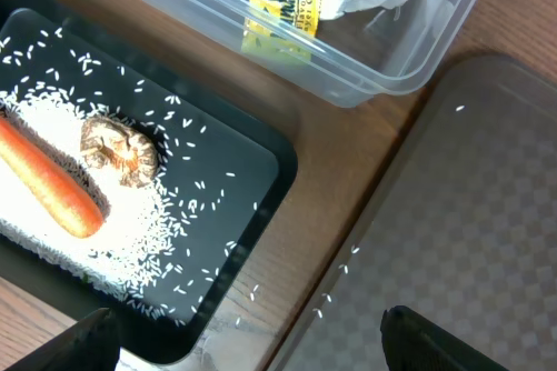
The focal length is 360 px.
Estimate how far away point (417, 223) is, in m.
0.290
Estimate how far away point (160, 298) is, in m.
0.292
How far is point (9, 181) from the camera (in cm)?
28.9
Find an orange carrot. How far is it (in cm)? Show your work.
Location: (65, 199)
Edges: (20, 178), (44, 153)
Span in pixels = √((44 − 20)² + (178 − 153)²) = 35 px
True span ≈ 2.4 cm
Distance from the camera = focal length × true span / span in pixels = 360 × 2.4 / 35 = 24.7 cm
